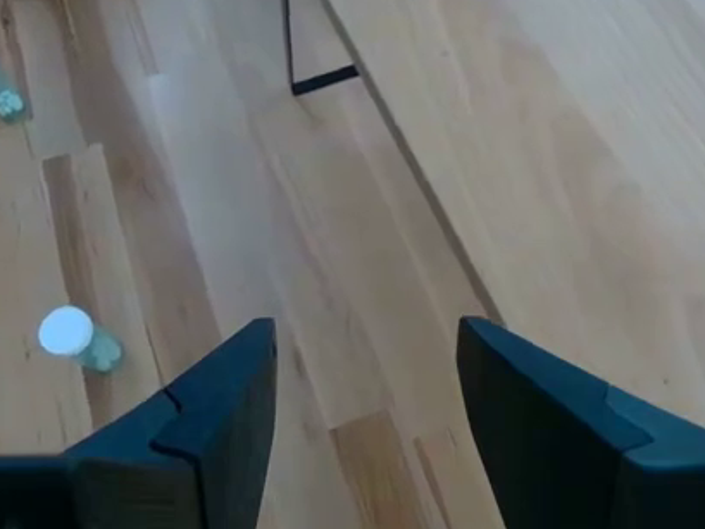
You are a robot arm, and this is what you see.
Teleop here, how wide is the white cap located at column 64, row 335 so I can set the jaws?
About 2.6 cm, judging by the image.

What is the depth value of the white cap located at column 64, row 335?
Approximately 29.2 cm.

